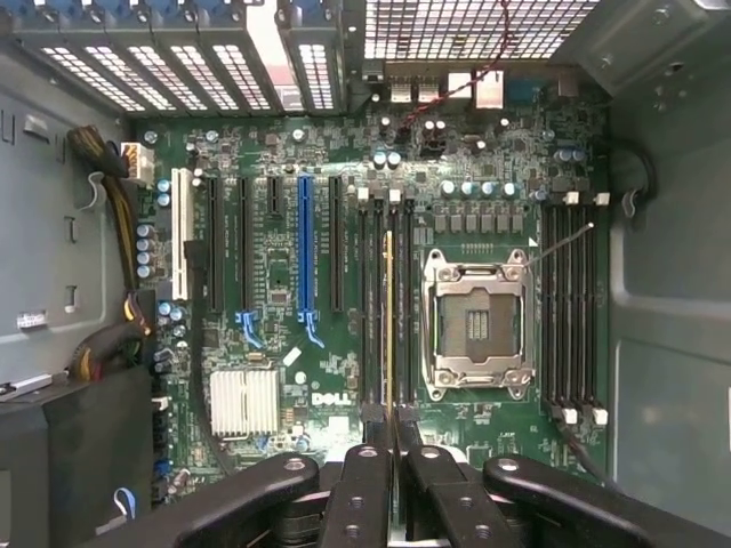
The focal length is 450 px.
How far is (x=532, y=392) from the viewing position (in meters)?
0.309

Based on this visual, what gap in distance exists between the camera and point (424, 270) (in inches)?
12.04

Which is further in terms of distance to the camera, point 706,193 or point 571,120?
point 571,120

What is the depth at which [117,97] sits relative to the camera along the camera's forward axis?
0.269 metres

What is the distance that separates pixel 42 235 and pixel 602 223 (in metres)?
0.338

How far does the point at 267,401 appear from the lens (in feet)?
0.989

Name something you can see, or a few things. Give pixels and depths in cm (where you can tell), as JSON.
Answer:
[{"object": "ram", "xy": [388, 319]}, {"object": "processor socket", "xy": [479, 327], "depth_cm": 30.6}]

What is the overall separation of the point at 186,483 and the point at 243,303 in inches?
5.24

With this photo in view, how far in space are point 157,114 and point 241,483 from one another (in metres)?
0.284

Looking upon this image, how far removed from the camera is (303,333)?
1.010 feet

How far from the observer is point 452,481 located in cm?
9.6

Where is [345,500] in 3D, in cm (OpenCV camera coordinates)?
(-0.4, 4.2, 8.5)

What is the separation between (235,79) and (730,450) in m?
0.313

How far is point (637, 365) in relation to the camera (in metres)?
0.281

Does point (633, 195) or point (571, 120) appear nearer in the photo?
point (633, 195)

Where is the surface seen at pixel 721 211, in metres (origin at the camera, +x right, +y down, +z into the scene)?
(0.173, -0.033, 0.215)

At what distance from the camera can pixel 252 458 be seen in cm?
30.9
